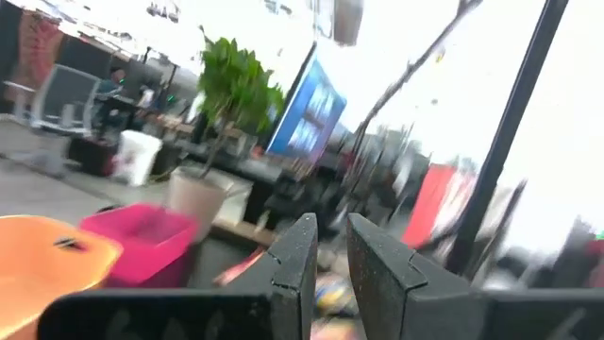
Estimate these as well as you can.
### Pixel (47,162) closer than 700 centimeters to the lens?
yep

